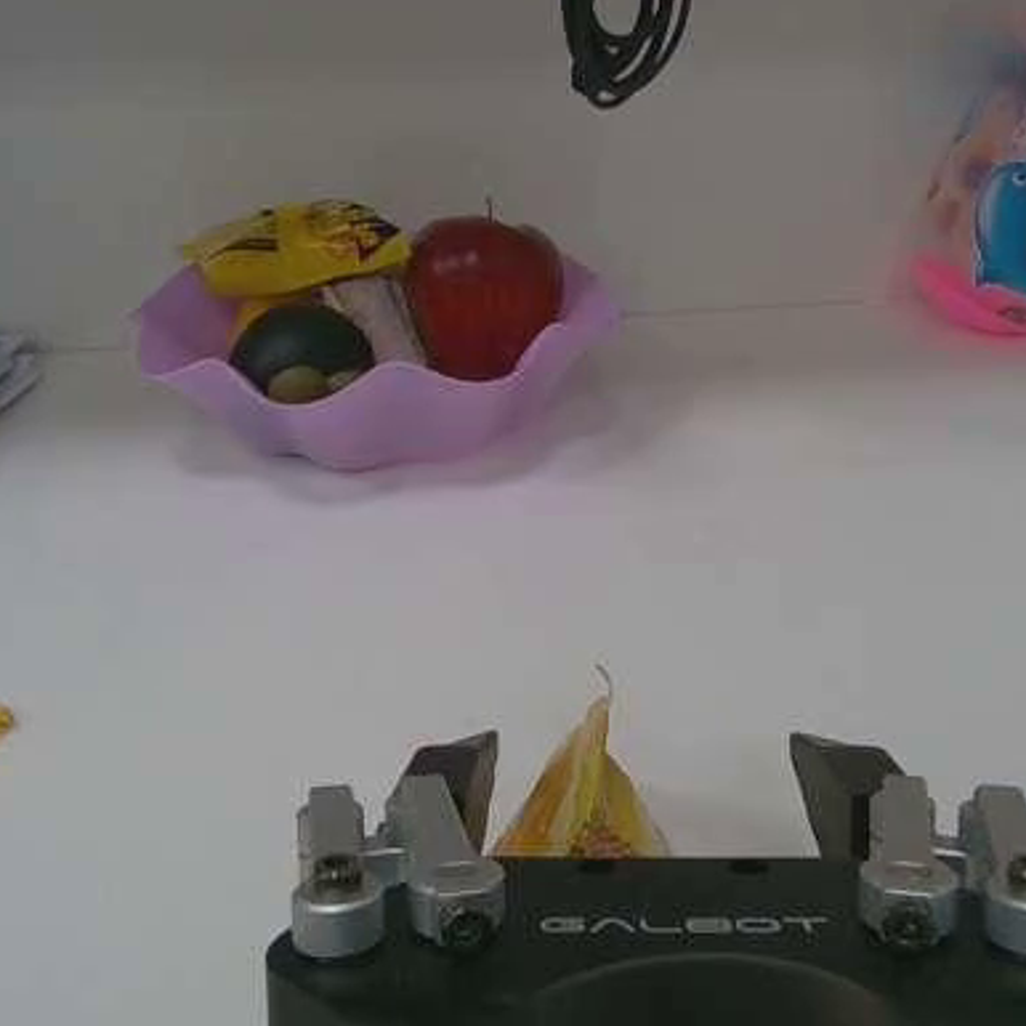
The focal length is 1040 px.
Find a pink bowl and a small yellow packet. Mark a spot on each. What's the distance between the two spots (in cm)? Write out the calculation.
Pink bowl: pixel (405, 413), depth ≈ 41.4 cm
Small yellow packet: pixel (280, 248), depth ≈ 46.6 cm
Gap across the image ≈ 10.4 cm
Depth gap = 46.6 − 41.4 = 5.2 cm
Straight-line distance = √(gap across the image² + depth gap²) = √(10.4² + 5.2²) = 11.6 cm
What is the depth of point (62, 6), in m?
0.491
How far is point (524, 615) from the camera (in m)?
0.361
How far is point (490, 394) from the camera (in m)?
0.422
